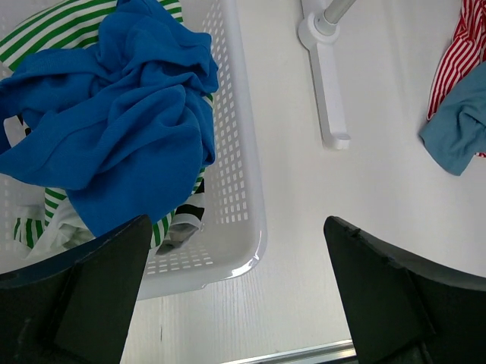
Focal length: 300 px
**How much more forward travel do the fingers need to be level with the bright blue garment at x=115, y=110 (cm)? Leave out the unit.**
11.1

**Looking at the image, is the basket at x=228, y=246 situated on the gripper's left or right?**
left

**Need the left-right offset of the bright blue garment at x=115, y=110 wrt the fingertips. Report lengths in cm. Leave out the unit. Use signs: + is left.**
9.9

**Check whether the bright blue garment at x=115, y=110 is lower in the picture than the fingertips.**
no

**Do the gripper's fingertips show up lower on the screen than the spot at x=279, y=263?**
no

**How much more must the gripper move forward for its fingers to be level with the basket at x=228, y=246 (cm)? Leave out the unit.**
6.2

